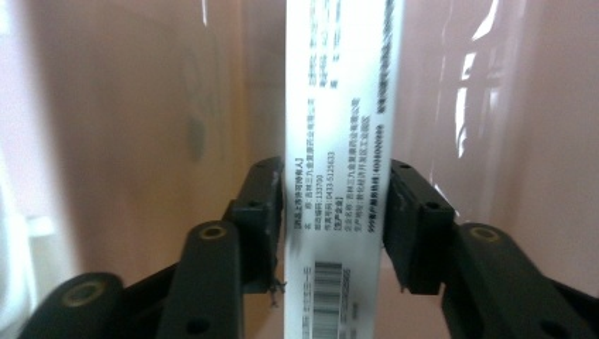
- Does the surface at [260, 230] appear deeper in the image than the surface at [533, 252]?
= No.
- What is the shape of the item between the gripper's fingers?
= Long, narrow and rectangular.
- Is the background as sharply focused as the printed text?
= No, the background is noticeably more blurred than the printed text.
- Please determine whether the surface at [568, 233] is closer to the camera than the surface at [311, 307].
= No.
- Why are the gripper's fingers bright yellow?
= They are black, not yellow.
- Estimate depth: the white printed carton at [339, 141]. [cm] Leave out the unit.
= 8.0
- What is the distance between the white printed carton at [339, 141] and the surface at [311, 307], measured point to point in cm? Leave out the unit.
= 5.0
